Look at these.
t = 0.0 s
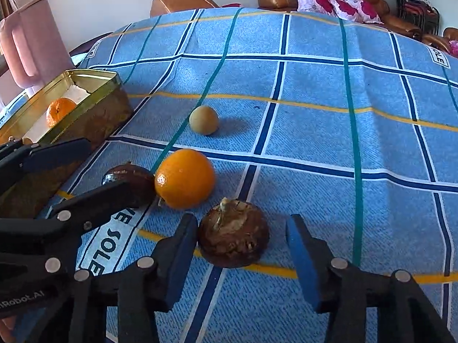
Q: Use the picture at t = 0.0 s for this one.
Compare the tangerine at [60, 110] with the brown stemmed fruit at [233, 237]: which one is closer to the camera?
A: brown stemmed fruit
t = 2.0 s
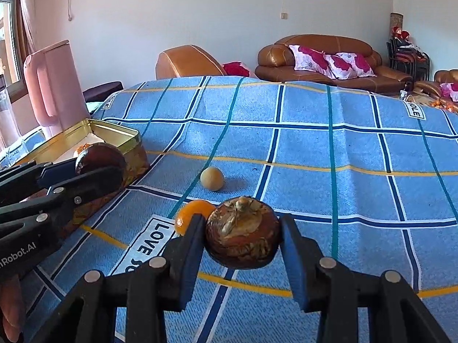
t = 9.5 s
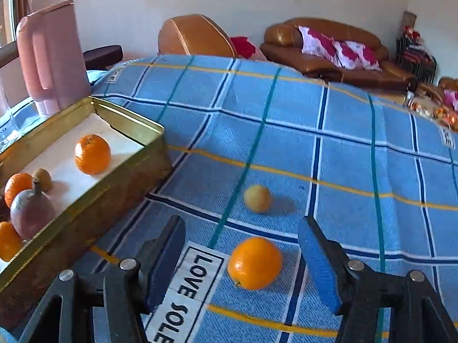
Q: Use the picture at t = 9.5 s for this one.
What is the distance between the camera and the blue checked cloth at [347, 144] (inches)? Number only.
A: 10.7
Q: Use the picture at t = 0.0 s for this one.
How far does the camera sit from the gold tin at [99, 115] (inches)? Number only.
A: 7.6
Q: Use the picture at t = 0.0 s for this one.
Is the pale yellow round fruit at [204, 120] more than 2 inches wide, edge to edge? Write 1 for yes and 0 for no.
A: 0
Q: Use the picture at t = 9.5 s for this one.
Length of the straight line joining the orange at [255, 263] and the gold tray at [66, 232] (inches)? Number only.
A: 5.9
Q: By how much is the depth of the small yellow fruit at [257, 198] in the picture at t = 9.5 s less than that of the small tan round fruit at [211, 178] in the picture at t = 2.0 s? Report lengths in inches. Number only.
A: 1.4
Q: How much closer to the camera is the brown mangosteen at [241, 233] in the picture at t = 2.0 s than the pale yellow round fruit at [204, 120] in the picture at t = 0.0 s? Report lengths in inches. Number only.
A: 3.3
